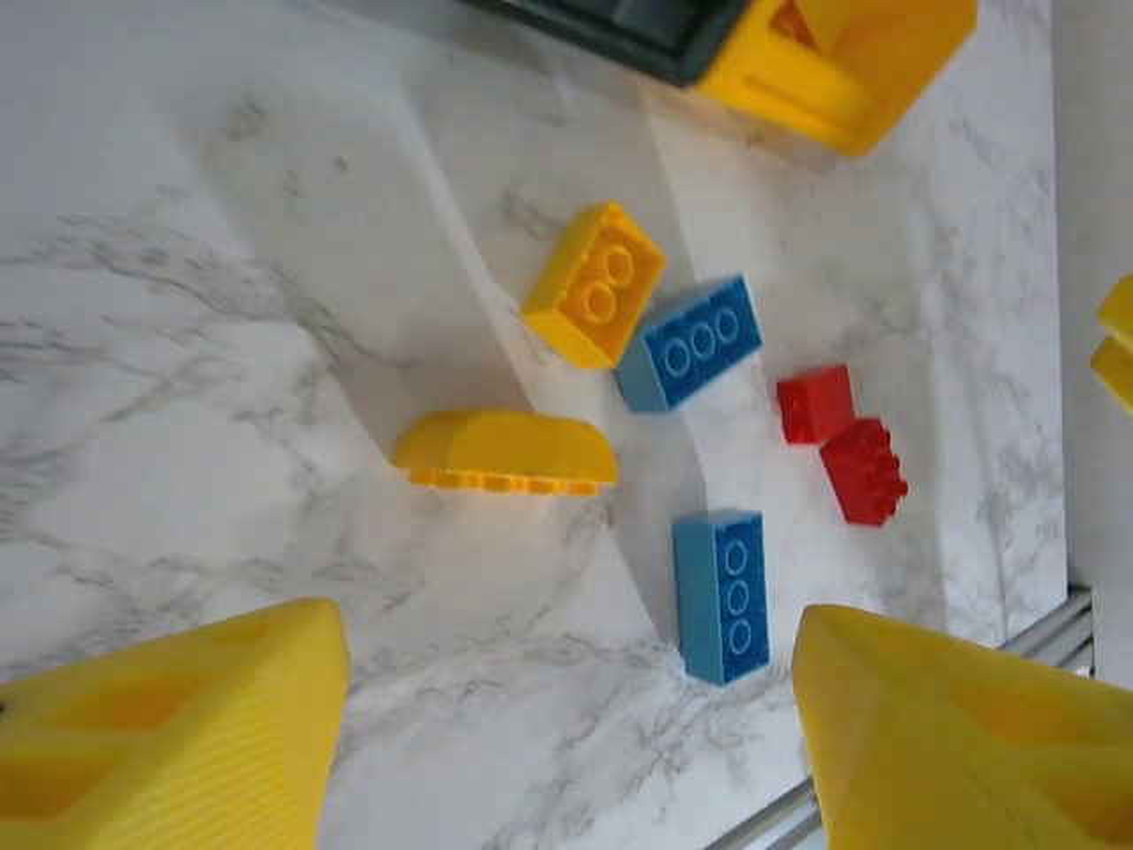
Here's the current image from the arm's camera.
Query: Is the width of the yellow brick at (597, 285) shorter than 2 inches? Yes or no?
Result: Yes
Query: Which way must the yellow wedge move to reach the blue brick at (724, 594), left or right?
Result: Right
Query: With respect to the picture, does the yellow wedge head down or up to reach the blue brick at (724, 594)?
Result: Down
